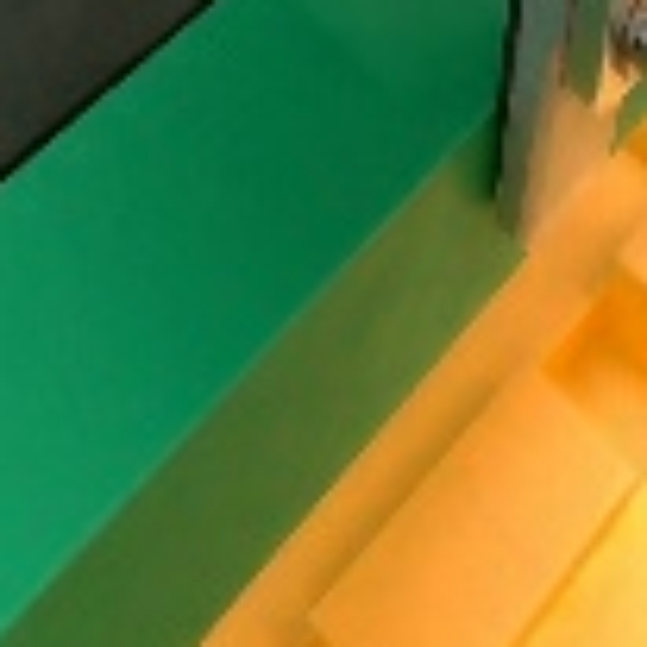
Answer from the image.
Input: Find the depth of the point at [518, 91]. (in cm)
Output: 11.7cm
Input: Find the depth of the point at [179, 405]. (in cm)
Output: 10.7cm
Input: Find the depth of the point at [147, 15]. (in cm)
Output: 35.2cm
Input: Find the depth of the point at [606, 392]. (in cm)
Output: 25.2cm
Input: Find the depth of the point at [197, 204]. (in cm)
Output: 11.9cm
Input: Find the depth of the point at [84, 474]. (in cm)
Output: 10.4cm
